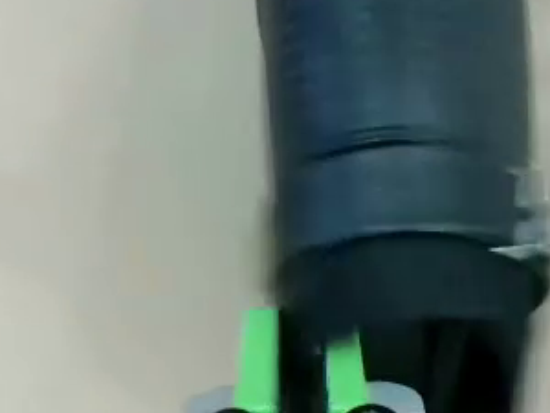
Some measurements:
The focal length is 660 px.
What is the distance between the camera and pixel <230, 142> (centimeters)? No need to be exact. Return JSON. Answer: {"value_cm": 24}
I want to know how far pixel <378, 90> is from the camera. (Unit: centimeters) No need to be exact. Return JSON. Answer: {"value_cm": 14}
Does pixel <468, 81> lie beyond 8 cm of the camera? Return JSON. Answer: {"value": true}
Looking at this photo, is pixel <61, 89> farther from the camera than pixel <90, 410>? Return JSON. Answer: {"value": false}
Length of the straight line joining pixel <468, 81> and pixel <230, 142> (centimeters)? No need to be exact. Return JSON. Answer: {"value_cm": 12}
